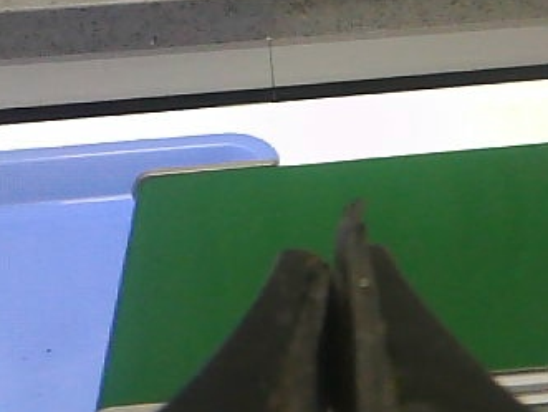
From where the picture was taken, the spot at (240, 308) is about 375 millimeters away.
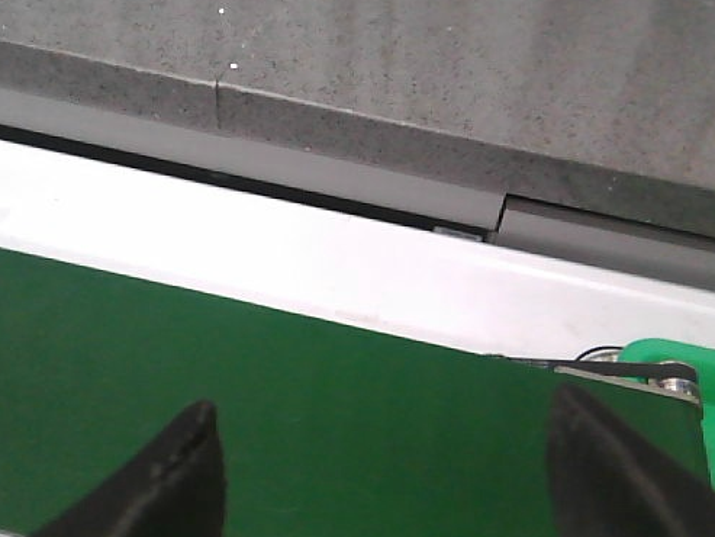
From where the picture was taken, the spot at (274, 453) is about 331 millimeters away.
